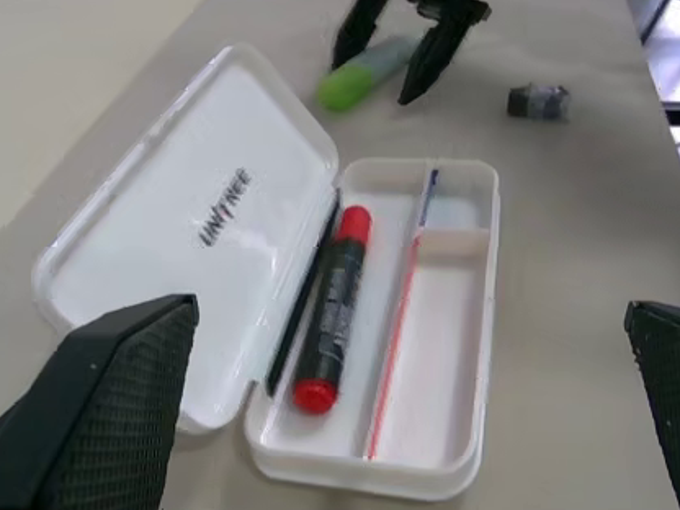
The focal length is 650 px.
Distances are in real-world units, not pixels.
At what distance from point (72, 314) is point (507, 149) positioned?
0.817ft

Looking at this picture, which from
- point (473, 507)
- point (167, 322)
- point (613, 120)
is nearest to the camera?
point (167, 322)

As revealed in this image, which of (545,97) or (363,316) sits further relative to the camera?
(545,97)

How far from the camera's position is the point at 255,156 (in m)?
0.28

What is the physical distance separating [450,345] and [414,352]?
0.048 feet

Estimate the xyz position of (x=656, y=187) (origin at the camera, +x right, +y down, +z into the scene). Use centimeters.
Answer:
(16.0, -3.5, 31.8)

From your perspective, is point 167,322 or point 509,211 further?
point 509,211

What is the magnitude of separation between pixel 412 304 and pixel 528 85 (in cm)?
17.7

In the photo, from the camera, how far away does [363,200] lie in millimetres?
328

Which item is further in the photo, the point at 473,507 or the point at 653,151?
the point at 653,151

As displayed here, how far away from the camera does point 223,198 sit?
0.25 meters

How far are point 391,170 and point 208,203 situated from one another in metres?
0.12

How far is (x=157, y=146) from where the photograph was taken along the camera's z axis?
23.2 cm

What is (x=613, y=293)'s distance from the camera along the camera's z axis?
266 millimetres

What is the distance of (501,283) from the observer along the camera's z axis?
27.6 cm

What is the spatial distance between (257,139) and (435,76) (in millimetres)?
153

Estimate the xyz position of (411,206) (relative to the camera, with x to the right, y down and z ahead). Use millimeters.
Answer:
(36, -24, 324)

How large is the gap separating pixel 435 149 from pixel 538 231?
3.56 inches

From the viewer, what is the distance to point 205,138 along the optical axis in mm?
255

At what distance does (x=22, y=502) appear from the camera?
2.20 inches

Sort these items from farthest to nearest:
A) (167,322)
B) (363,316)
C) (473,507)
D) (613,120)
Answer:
(613,120)
(363,316)
(473,507)
(167,322)

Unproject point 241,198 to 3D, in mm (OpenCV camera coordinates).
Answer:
(-40, -23, 261)

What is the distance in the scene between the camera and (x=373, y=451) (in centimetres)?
22.1
